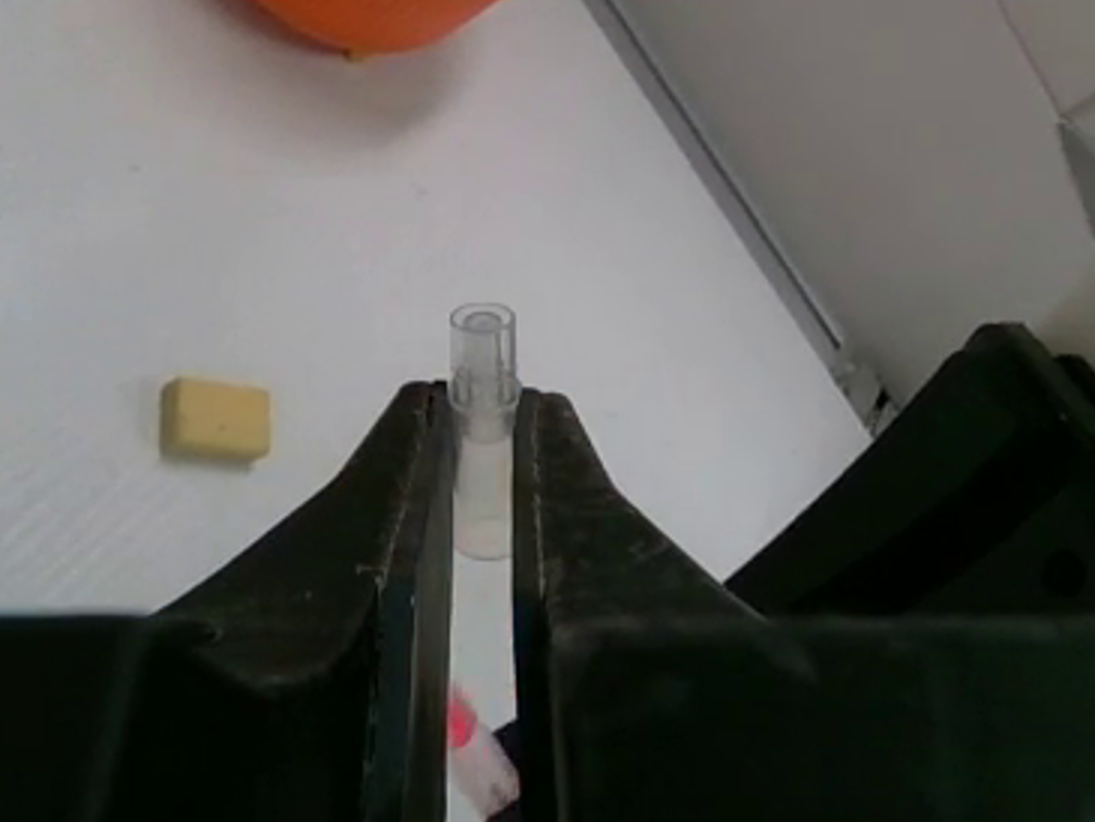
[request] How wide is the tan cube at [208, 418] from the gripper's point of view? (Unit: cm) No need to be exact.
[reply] 3
